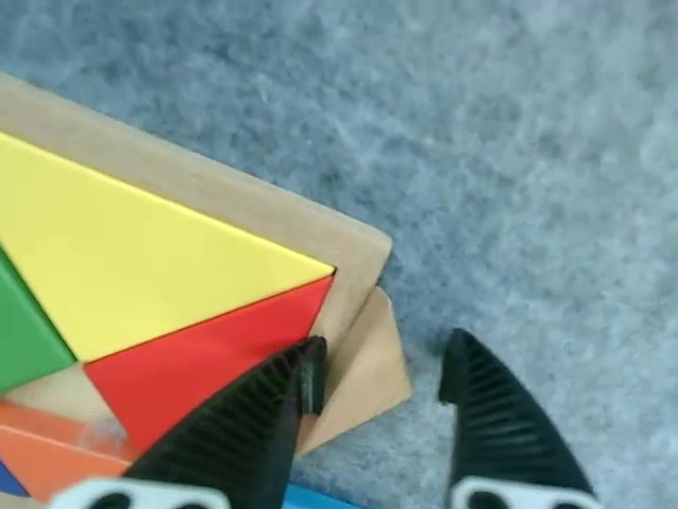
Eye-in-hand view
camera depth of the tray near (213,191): 4.1 in.
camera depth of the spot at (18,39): 4.0 in.
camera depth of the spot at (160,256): 4.3 in.
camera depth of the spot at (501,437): 3.4 in.
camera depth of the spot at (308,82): 4.0 in.
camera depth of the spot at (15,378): 4.7 in.
